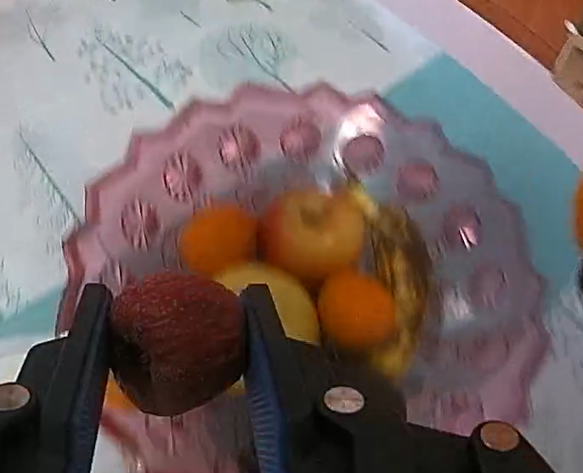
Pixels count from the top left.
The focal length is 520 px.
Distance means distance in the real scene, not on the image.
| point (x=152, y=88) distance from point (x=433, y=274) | 26.6 cm. |
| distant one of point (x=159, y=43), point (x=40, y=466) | Point (x=159, y=43). |
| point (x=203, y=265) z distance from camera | 28.9 cm. |
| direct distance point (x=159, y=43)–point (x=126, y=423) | 34.5 cm. |
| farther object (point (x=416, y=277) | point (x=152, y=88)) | Point (x=152, y=88). |
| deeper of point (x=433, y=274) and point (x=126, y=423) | Point (x=433, y=274). |
